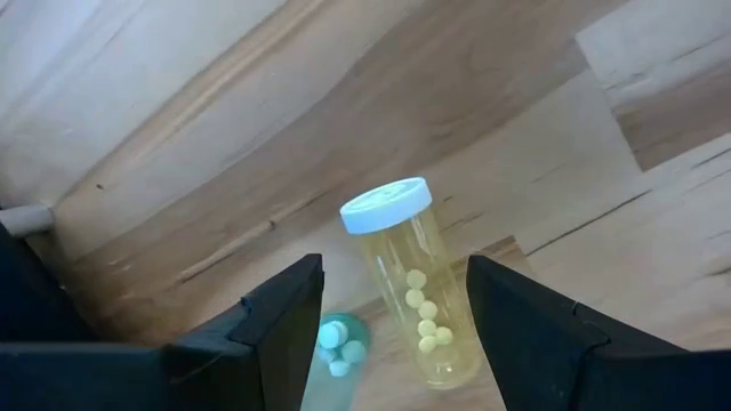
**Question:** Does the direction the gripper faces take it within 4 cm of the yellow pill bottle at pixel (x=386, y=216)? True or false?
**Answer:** True.

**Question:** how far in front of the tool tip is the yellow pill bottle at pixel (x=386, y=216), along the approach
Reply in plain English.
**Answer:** About 0.5 cm.

